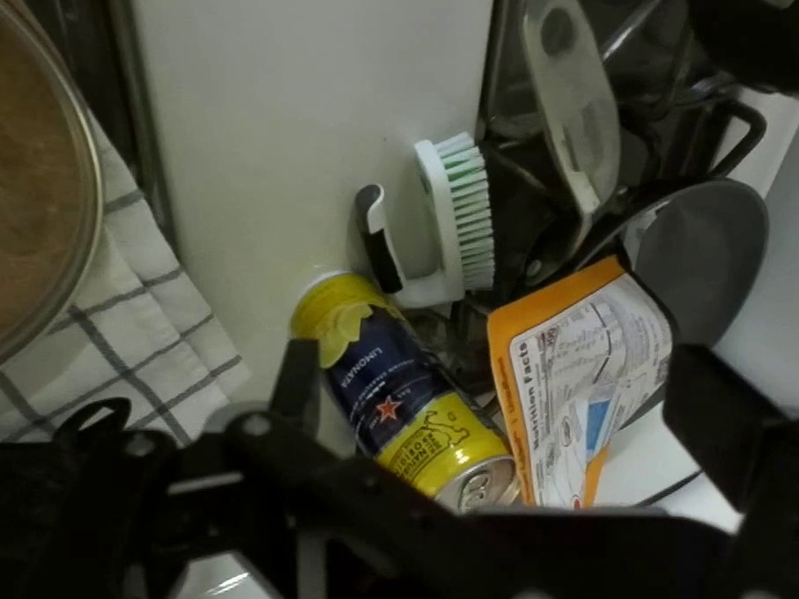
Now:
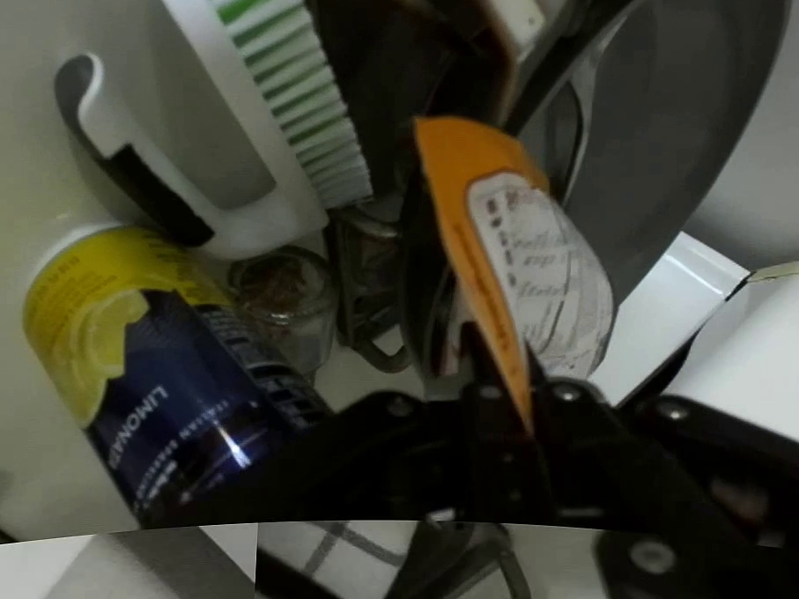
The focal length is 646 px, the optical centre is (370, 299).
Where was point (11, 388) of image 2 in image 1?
[268, 353]
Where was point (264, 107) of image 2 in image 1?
[454, 223]
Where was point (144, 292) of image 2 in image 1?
[370, 305]
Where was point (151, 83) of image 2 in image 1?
[394, 203]
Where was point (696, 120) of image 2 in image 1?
[710, 285]
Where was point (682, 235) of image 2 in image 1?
hidden
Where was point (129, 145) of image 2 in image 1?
[382, 230]
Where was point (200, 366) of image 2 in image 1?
[398, 342]
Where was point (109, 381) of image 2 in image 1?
[350, 343]
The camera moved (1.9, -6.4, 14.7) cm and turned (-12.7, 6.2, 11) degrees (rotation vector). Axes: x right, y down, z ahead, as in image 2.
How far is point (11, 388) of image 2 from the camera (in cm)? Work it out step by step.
Match in image 1: (268, 353)
Lens distortion: small
Corrected for the turn = (268, 353) rotated by (12.7, -6.2, -11) degrees = (193, 235)
Parallax in x = 193 - 11 = 182 px
Pixels from centre = 193 - 370 = -177 px
Depth = (focal length × move right - pixels from centre × move ahead) / parallax = (646 × 1.9 - (-177) × 14.7) / 182 = (1227.4 - (-2601.9)) / 182 = 3829.3 / 182 = 21.0 cm
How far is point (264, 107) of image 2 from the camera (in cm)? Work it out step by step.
Match in image 1: (454, 223)
Lens distortion: small
Corrected for the turn = (454, 223) rotated by (12.7, -6.2, -11) degrees = (355, 64)
Parallax in x = 355 - 264 = 91 px
Pixels from centre = 355 - 370 = -15 px
Depth = (focal length × move right - pixels from centre × move ahead) / parallax = (646 × 1.9 - (-15) × 14.7) / 91 = (1227.4 - (-220.5)) / 91 = 1447.9 / 91 = 15.9 cm
